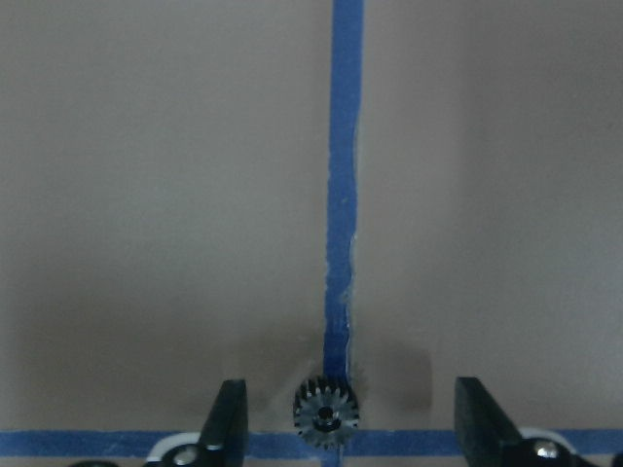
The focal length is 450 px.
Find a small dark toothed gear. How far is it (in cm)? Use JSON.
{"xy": [325, 403], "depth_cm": 15.0}
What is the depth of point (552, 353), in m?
0.159
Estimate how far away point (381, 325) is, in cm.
15.6
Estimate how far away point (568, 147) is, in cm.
15.1
